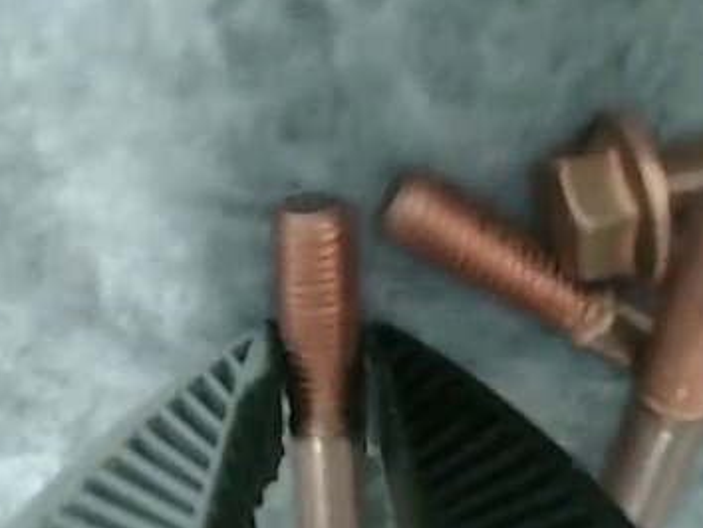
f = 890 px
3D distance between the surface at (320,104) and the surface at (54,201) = 4 centimetres.
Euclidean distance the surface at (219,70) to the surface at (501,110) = 3 centimetres.
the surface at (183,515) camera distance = 10 centimetres.
